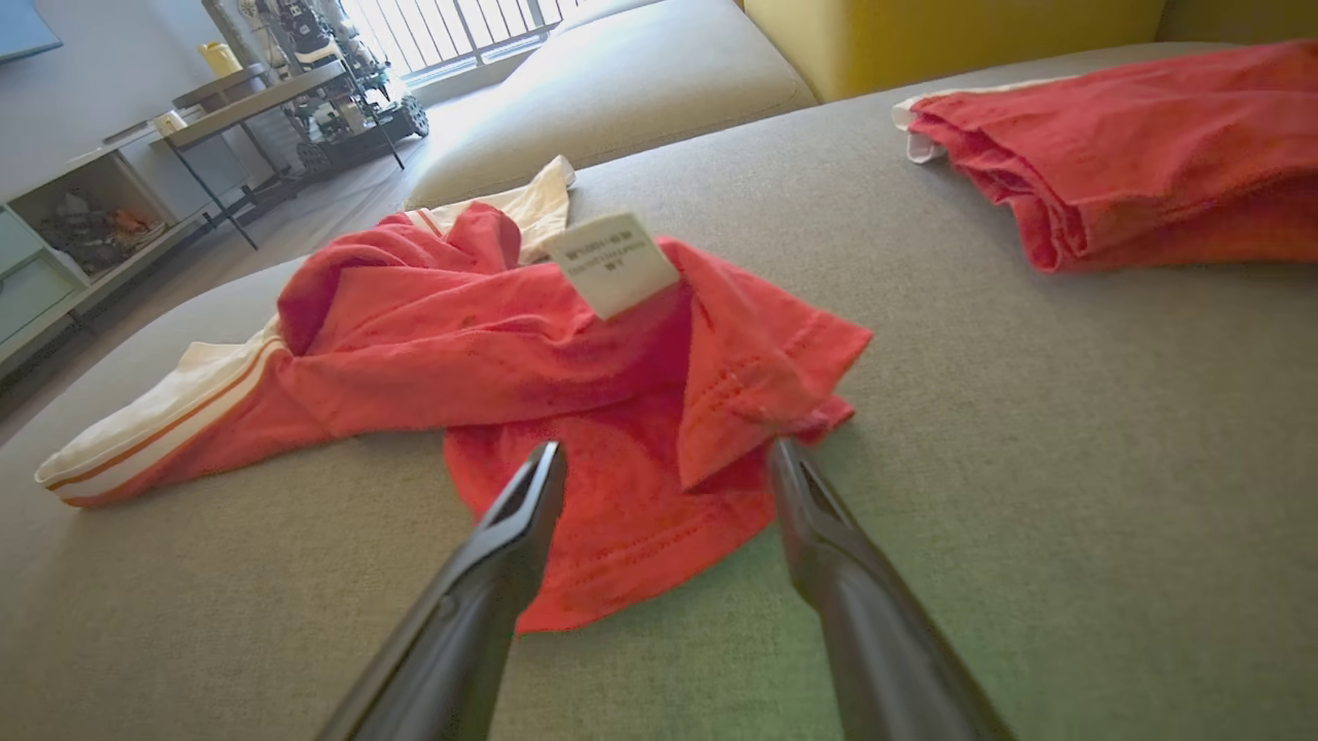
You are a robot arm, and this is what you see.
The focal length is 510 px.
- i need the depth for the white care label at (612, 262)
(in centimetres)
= 13.9
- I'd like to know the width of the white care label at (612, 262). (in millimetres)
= 25
